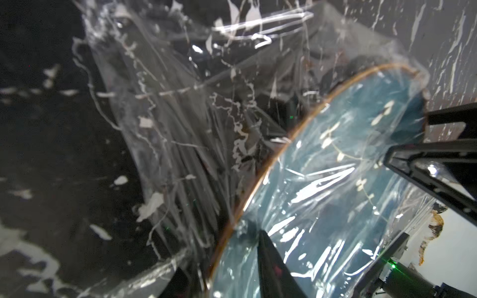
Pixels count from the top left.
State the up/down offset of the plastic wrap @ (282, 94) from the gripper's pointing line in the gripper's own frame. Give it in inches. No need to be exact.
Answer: 3 inches up
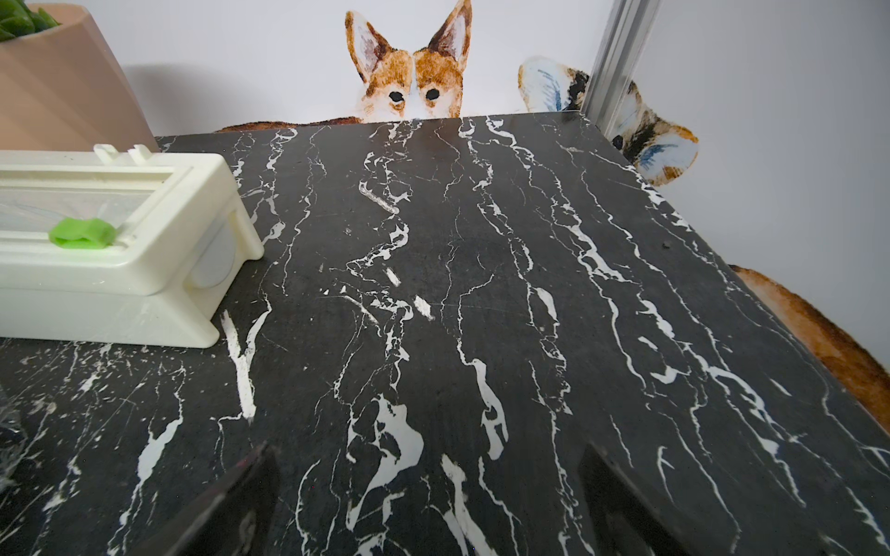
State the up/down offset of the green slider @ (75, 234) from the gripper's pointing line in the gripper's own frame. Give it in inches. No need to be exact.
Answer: 2 inches up
